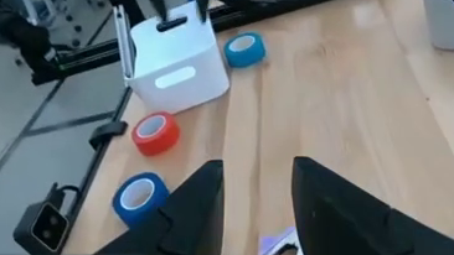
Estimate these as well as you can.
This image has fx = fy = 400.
If the image were cropped to keep only x >= width / 2, would the red tape roll located at 156,131 be cut out? -> yes
If a horizontal line swept down the image from its top edge, which would it touch first, the blue tape roll located at 143,193 or the red tape roll located at 156,131? -> the red tape roll
